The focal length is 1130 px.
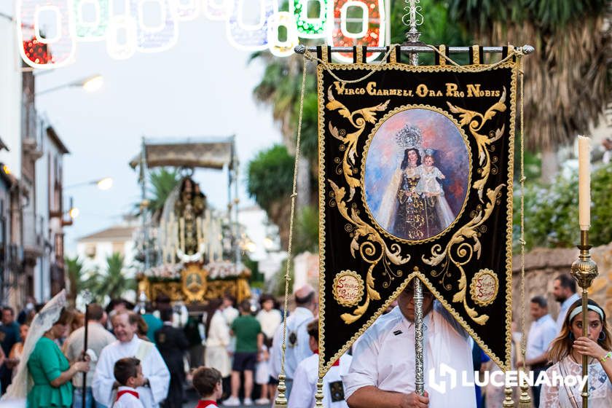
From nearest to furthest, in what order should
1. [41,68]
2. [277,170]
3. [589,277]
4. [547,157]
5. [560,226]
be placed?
1. [589,277]
2. [41,68]
3. [560,226]
4. [547,157]
5. [277,170]

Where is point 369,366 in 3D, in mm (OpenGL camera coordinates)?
(377, -964, -6719)

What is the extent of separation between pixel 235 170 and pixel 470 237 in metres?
19.7

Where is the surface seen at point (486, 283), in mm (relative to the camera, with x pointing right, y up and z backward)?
(1092, -483, -6875)

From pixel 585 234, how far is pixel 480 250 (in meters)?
0.79

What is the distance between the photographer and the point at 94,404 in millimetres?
12070

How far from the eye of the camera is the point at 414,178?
6.86 metres

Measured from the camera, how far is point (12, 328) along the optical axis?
52.4ft

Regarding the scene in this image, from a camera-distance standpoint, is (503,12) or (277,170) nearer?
(503,12)

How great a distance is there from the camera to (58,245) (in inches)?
2080

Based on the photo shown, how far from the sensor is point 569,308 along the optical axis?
7098 mm

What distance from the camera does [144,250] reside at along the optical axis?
85.1 ft

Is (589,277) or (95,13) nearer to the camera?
(589,277)

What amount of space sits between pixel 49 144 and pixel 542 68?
110ft

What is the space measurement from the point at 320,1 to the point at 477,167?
565cm

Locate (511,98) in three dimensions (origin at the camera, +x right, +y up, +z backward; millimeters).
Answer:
(1259, 646, -6965)

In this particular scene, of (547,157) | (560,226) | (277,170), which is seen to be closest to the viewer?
(560,226)

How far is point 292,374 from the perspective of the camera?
12719 millimetres

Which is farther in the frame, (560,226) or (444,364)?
(560,226)

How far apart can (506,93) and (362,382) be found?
197 cm

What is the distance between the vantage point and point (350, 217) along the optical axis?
6.82 meters

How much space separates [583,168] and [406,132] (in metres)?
1.15

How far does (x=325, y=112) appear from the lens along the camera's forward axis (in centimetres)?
684
